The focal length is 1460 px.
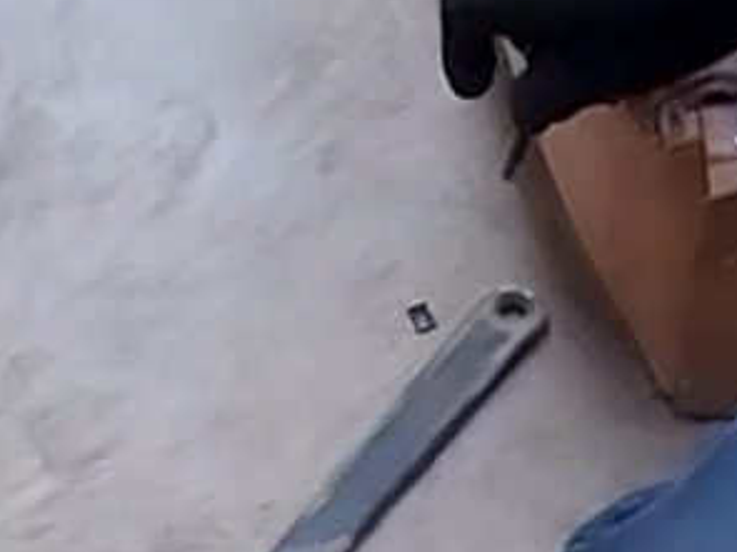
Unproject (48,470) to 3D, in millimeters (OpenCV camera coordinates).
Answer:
(-156, 95, 701)

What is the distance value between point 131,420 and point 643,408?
0.251 m

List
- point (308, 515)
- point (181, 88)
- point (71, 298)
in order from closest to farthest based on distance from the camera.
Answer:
point (308, 515)
point (71, 298)
point (181, 88)

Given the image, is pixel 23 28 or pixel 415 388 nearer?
pixel 415 388

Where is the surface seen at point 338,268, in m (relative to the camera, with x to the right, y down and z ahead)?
(-0.016, -0.004, 0.771)

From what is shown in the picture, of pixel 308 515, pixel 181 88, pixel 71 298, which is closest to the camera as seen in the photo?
pixel 308 515

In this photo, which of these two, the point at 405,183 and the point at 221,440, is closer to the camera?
the point at 221,440

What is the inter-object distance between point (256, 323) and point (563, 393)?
161mm

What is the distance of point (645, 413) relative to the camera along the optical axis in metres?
0.712

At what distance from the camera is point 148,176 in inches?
32.20

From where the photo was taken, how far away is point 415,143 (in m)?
0.826

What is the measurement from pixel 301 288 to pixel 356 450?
107mm

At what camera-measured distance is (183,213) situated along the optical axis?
2.633 ft

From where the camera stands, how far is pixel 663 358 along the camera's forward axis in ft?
2.354

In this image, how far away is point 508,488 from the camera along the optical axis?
0.685 metres

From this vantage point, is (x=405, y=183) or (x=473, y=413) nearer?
(x=473, y=413)

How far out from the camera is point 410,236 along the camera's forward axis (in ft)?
2.572

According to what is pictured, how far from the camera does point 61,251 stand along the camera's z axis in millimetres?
779

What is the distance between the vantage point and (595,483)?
2.263 feet

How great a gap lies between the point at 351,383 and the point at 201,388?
2.96 inches

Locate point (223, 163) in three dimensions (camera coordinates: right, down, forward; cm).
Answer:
(-8.2, -6.4, 82.8)

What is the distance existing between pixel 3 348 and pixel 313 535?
0.657ft

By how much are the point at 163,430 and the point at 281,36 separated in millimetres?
288
